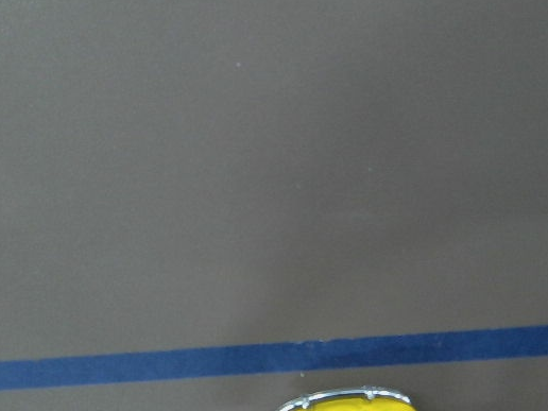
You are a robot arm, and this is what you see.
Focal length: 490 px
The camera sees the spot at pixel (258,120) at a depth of 155 mm.
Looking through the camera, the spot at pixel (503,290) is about 157 mm away.
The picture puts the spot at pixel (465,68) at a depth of 152 mm.
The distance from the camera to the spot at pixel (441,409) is 160 mm.
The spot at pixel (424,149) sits 155 mm from the camera.
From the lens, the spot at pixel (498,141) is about 154 mm away.
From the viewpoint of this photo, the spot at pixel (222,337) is 161 mm away.
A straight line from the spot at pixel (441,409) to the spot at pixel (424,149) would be 85 mm long.
